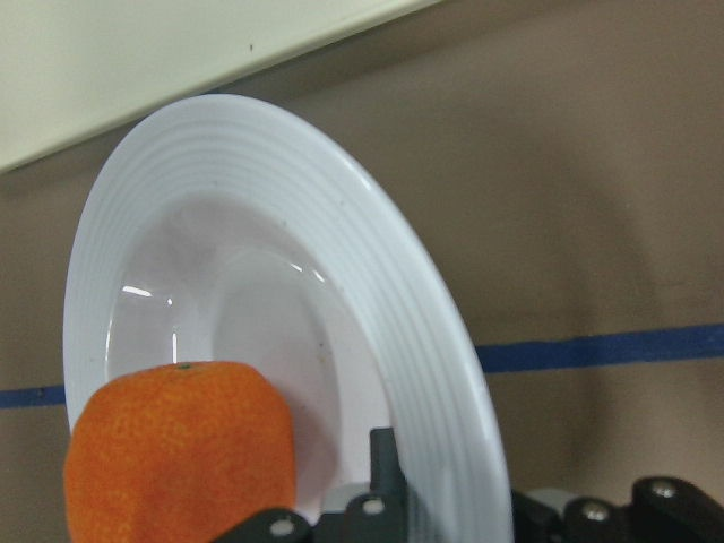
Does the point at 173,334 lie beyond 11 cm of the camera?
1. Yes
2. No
1. Yes

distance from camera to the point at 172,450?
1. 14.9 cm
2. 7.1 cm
1. 14.9 cm

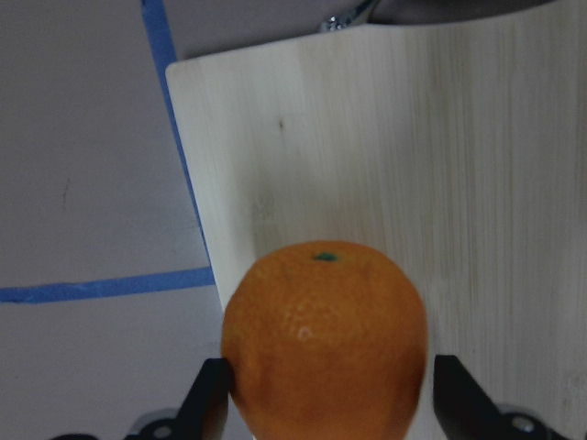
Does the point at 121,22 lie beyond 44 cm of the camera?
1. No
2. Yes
1. No

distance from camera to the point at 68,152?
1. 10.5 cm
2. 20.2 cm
2. 20.2 cm

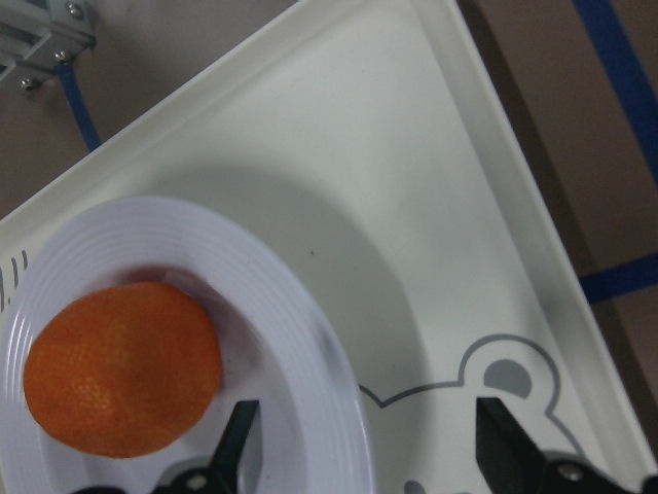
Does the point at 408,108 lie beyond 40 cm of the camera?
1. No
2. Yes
1. No

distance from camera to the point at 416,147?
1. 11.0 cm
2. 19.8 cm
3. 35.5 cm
2. 19.8 cm

